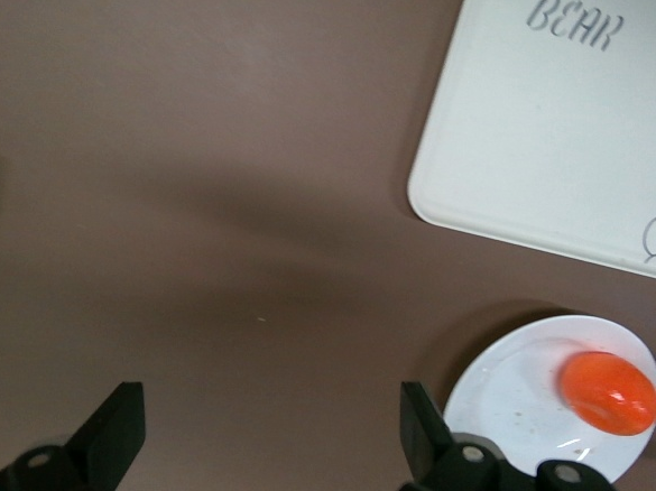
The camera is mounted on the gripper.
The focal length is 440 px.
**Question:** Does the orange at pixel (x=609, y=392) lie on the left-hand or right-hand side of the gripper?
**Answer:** right

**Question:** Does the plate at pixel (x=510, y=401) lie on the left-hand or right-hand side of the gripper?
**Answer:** right

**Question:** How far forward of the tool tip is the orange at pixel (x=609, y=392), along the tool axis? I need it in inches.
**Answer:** 9.1 in

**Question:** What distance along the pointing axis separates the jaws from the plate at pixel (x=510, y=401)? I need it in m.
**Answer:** 0.271 m

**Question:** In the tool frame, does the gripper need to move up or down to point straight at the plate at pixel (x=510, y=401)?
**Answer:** down

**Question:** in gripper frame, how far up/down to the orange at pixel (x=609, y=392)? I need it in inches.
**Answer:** 4.5 in down

